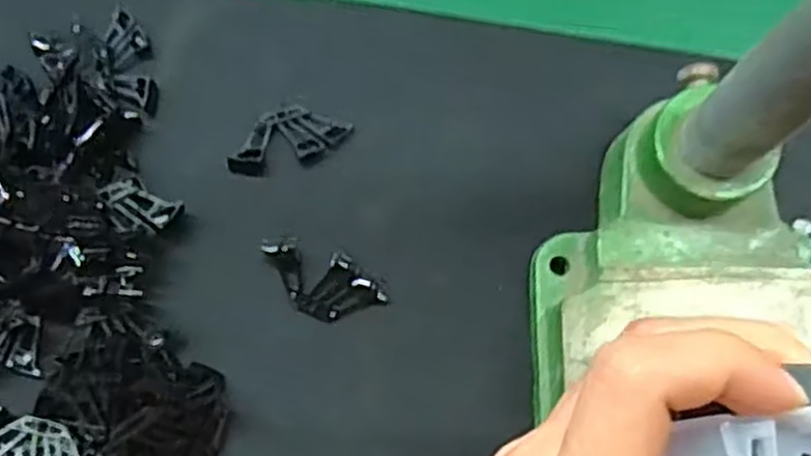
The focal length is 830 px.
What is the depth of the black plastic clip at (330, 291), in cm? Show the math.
Edge pixels: (266, 262), (386, 292)
Actual size ≈ 5.0 cm
Size in the image = sqrt((386 - 266)^2 + (292 - 262)^2) = 124 px
Depth = focal length * actual size / size in the image = 830 * 5.0 / 124 = 33.5 cm
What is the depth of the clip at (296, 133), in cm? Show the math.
Edge pixels: (226, 159), (353, 132)
Actual size ≈ 5.5 cm
Size in the image = sqrt((353 - 226)^2 + (159 - 132)^2) = 130 px
Depth = focal length * actual size / size in the image = 830 * 5.5 / 130 = 35.1 cm
